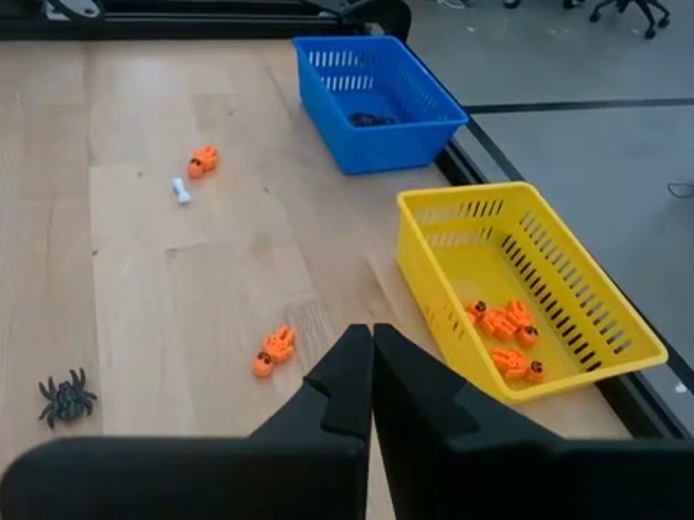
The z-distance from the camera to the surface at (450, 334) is 29.1 cm.
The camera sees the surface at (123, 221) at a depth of 33.3 cm.
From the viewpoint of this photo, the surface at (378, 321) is 32.1 cm away.
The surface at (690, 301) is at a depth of 165.4 cm.
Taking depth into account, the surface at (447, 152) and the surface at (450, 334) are 20.5 cm apart.
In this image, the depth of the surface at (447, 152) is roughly 43.5 cm.
